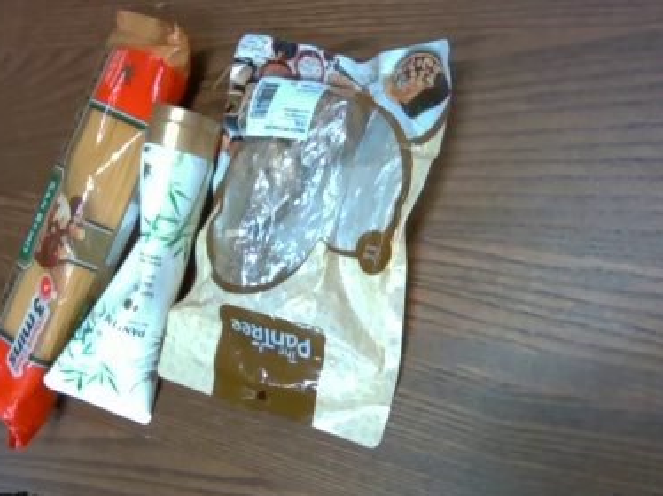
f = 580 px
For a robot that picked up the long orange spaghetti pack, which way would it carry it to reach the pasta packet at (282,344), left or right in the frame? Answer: Right
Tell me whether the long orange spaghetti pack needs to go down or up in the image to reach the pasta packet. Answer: Down
